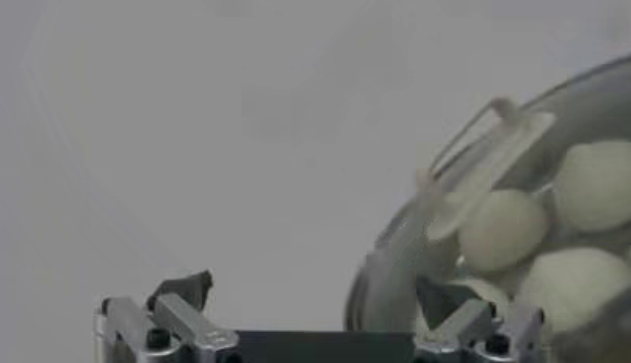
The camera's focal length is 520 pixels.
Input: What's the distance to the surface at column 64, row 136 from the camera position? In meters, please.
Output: Maybe 0.651 m.
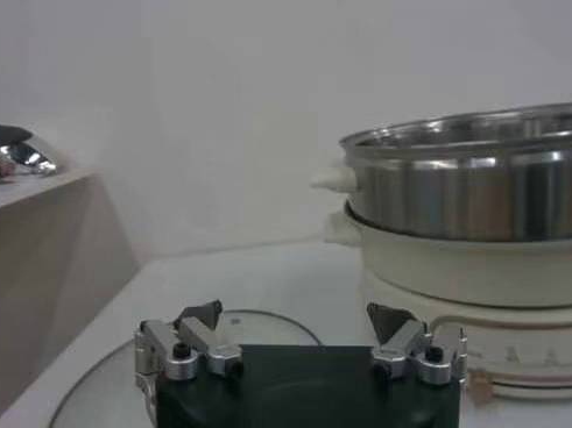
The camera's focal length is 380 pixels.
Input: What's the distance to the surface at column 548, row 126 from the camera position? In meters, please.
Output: Maybe 0.442 m.
